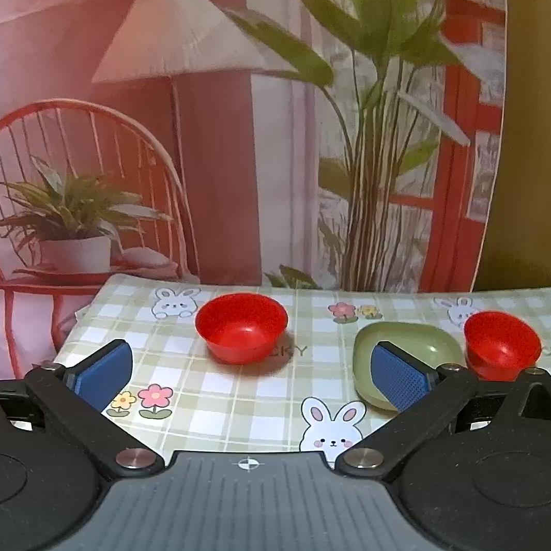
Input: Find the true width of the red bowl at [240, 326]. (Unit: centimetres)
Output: 10.8 cm.
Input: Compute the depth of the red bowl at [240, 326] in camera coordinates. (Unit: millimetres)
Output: 517 mm.
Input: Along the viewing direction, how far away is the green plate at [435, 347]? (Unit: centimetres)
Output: 45.8 cm.
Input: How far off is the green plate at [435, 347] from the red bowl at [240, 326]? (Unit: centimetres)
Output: 26.1 cm.
